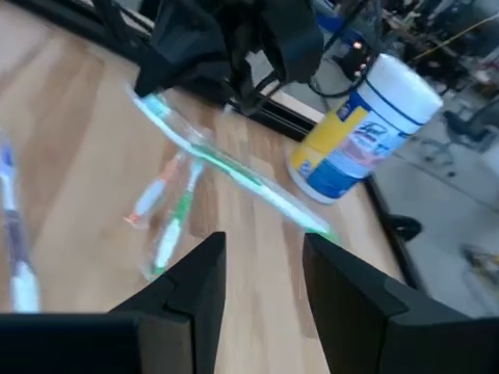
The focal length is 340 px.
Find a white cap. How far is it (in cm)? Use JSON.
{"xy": [402, 87], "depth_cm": 41.7}
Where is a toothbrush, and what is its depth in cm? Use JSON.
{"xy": [26, 297], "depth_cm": 23.8}
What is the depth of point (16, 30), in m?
0.429
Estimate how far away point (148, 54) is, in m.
0.258
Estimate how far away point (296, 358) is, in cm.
32.9
